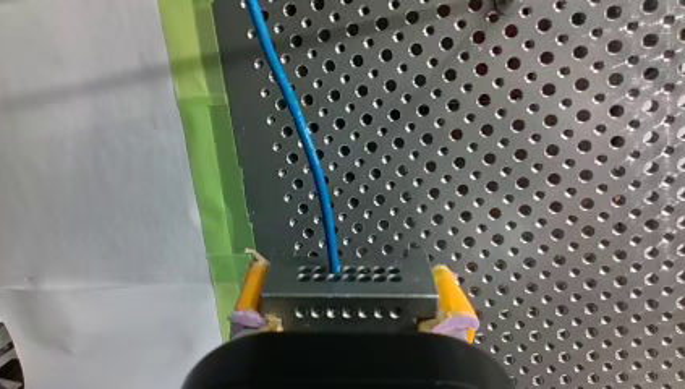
the depth at the spot at (191, 242)? (in cm) Roughly is fine.
Estimated at 41 cm.
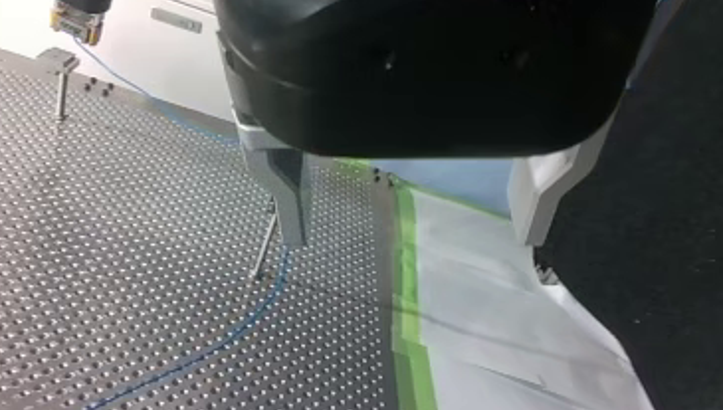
the depth at the thin post located at (264, 246)? (in cm) Roughly is fine.
Estimated at 78 cm.
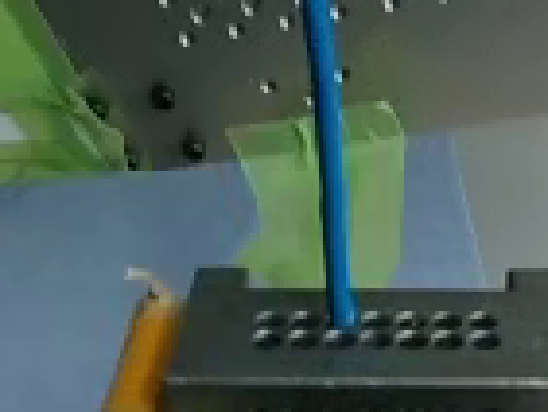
the depth at the spot at (499, 79)? (in cm) Roughly is fine.
Estimated at 44 cm.
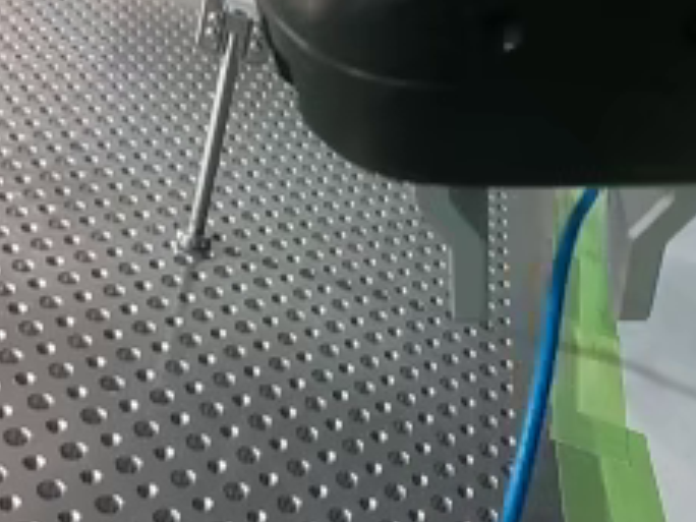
the depth at the clip located at (221, 102)? (in cm) Roughly is fine.
Estimated at 45 cm.
